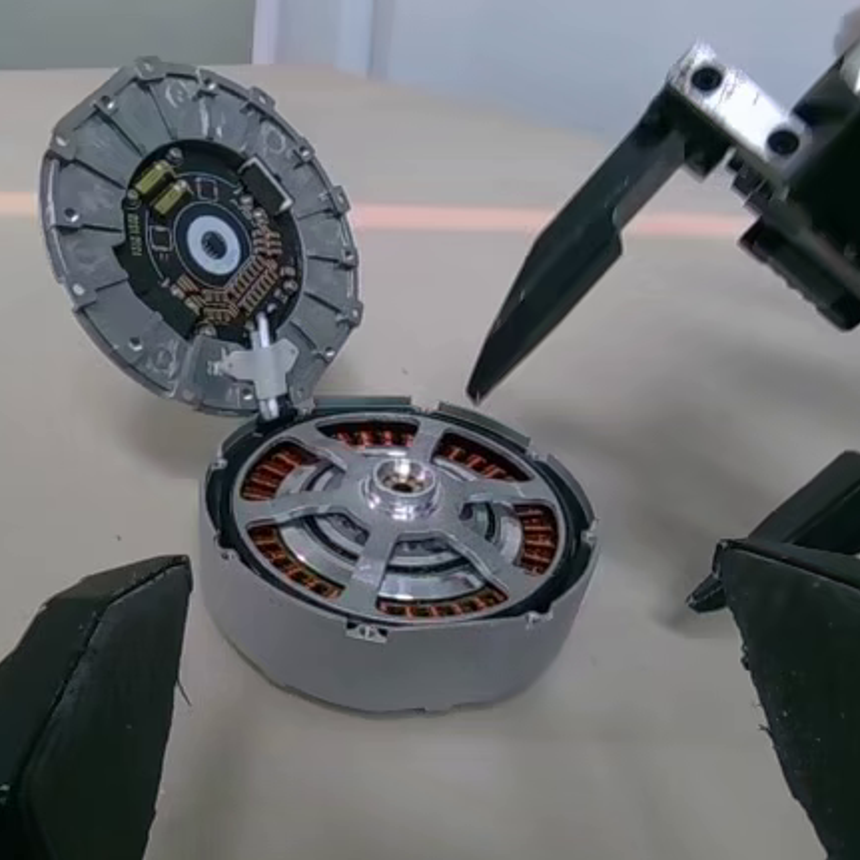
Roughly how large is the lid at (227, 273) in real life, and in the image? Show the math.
Actual size ≈ 8.6 cm
Opposite edges: (85, 101), (317, 381)
Size in the image = √((317 - 85)² + (381 - 101)²) = 364 px
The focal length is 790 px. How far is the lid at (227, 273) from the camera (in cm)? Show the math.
Distance = focal length · actual size / size in the image = 790 · 8.6 / 364 = 18.7 cm
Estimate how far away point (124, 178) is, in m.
0.182
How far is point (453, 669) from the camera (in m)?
0.153
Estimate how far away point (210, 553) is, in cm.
16.7
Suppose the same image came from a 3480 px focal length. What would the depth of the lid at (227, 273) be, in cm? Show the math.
Distance = focal length · actual size / size in the image = 3480 · 8.6 / 364 = 82.2 cm
